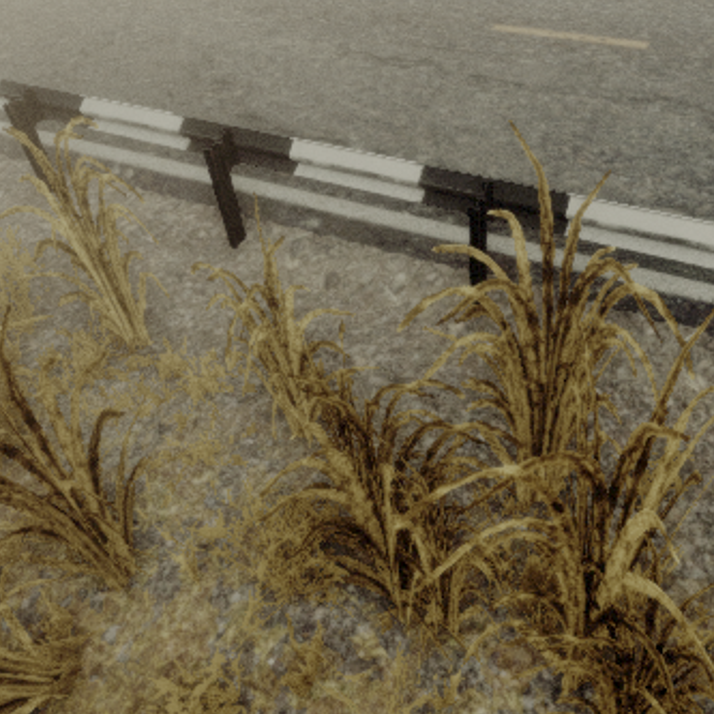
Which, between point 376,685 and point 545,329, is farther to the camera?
point 376,685

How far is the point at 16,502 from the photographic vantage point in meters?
2.94

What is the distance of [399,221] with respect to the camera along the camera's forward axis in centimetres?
517

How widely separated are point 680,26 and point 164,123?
569cm

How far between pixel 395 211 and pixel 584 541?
3346 mm

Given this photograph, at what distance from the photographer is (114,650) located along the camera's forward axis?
3.57m

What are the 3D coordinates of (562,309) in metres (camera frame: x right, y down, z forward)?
(0.82, -0.20, 2.64)

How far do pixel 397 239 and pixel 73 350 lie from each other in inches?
90.1

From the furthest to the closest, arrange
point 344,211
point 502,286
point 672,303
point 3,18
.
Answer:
point 3,18 > point 344,211 > point 672,303 > point 502,286

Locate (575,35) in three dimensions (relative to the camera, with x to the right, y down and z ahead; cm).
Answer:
(244, -359, 693)

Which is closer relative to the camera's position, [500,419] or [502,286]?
[502,286]

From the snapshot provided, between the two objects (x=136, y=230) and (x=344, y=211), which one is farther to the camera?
(x=136, y=230)

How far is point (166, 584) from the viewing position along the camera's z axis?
12.1 ft

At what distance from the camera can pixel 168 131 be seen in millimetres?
5245

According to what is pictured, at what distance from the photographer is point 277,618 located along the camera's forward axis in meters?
3.50

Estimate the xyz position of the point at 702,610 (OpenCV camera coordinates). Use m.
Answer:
(1.55, 1.10, 3.14)

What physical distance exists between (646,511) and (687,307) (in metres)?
2.89

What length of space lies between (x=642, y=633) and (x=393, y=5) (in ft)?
26.1

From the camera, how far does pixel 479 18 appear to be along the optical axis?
752 centimetres

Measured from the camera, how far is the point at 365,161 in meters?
4.52

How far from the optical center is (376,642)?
336 centimetres

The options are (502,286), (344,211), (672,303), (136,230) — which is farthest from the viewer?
(136,230)

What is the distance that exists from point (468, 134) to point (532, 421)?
3.54 metres
